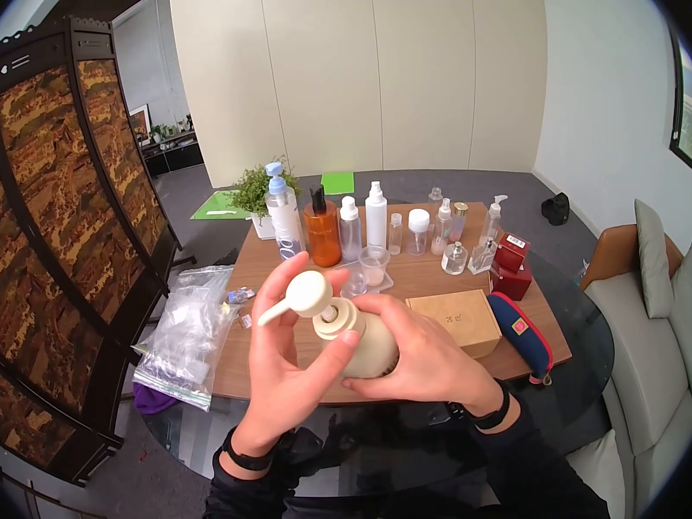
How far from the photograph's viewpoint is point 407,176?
225.6cm

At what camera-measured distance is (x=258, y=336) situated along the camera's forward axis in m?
0.17

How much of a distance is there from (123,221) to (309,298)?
4.650ft

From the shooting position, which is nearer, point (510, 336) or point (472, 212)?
point (510, 336)

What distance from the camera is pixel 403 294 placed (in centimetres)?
52.5

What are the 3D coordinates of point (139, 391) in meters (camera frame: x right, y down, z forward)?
(-0.387, 0.258, 0.344)

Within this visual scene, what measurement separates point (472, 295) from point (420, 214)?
0.21m

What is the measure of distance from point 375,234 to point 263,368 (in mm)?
447

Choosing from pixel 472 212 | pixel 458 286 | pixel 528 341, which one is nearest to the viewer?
pixel 528 341

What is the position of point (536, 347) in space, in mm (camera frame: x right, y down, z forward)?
(341, 158, 364)

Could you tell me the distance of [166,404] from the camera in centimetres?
36.2

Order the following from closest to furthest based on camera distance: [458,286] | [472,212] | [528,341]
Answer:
[528,341] < [458,286] < [472,212]

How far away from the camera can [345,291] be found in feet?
1.82

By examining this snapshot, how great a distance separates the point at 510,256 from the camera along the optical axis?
1.469 ft

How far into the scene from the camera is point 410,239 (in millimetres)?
615

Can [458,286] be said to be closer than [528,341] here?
No

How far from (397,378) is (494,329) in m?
0.27

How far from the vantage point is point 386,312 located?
21.1cm

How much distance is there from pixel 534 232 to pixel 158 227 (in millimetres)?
2592

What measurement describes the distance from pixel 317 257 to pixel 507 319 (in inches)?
16.85

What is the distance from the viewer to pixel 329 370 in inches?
6.41

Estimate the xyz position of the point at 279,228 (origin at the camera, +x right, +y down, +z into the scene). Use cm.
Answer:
(-14.1, -6.7, 55.3)
